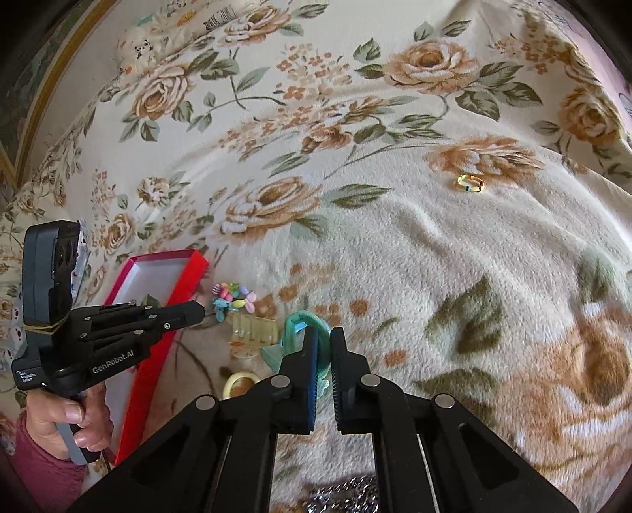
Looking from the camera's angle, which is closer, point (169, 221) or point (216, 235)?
point (216, 235)

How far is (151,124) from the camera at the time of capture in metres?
0.39

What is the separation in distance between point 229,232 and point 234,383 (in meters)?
0.20

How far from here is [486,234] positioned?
0.520 feet

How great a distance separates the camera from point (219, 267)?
0.27 meters

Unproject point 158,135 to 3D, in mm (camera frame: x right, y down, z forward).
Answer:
(-379, -316, 410)

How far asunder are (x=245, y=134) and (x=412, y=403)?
52.6 cm

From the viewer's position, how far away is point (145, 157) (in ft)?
1.41

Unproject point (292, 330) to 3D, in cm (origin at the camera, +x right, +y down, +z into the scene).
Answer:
(-1.7, 3.5, 13.9)

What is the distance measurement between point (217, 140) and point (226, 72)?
6.23 inches

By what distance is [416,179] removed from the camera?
0.744 ft

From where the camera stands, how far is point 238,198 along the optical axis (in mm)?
338

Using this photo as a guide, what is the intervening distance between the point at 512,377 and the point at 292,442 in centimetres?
14.1

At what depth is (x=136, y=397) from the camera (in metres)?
0.17

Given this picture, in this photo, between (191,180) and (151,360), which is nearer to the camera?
(151,360)

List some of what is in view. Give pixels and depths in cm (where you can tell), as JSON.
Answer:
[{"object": "small gold ring", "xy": [469, 184]}, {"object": "green strap", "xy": [303, 317], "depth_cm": 14.3}]

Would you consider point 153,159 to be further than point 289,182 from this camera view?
Yes

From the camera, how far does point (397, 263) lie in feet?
0.58
